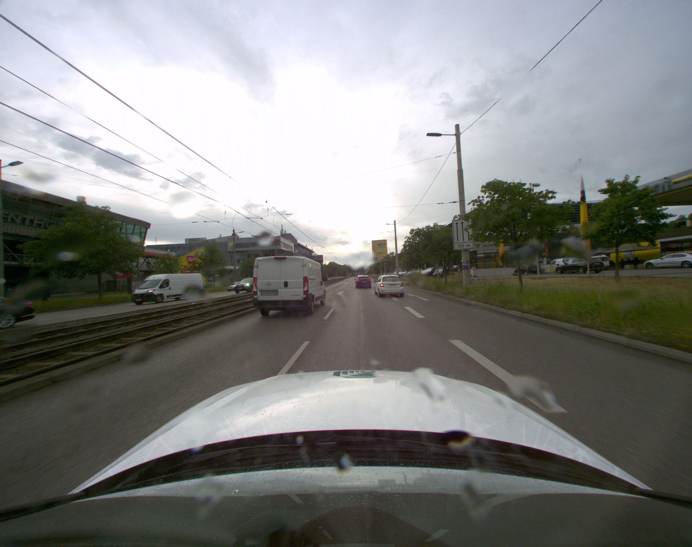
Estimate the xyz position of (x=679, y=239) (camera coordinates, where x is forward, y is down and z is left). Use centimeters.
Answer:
(3137, -381, -3975)

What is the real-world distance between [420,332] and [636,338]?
4140 mm

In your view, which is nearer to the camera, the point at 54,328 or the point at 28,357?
the point at 28,357

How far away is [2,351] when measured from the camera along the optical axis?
6.22m

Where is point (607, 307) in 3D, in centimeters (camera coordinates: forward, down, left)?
(632, 86, -627)

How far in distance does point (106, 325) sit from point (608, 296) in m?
16.4

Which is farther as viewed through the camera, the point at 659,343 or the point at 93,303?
the point at 93,303

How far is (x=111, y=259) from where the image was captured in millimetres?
24978

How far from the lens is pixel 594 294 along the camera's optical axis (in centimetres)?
795

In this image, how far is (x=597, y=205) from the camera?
1547 cm

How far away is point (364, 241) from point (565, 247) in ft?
134

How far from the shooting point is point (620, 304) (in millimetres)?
6311

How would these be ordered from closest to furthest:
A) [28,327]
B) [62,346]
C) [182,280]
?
1. [62,346]
2. [28,327]
3. [182,280]

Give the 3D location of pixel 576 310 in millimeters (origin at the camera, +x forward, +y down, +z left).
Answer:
(6949, 1010, -6052)

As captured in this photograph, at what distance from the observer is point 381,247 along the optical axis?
56.6 meters

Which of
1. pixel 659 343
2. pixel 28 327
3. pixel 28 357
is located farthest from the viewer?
pixel 28 327

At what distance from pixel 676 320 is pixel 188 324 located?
1290cm

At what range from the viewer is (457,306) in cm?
1137

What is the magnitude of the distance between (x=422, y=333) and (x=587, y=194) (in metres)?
19.3

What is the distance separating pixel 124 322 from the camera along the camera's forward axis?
31.0ft

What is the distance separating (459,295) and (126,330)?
14.7 meters

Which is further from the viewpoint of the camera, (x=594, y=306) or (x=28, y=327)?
(x=28, y=327)

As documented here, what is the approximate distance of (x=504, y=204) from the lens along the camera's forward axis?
419 inches
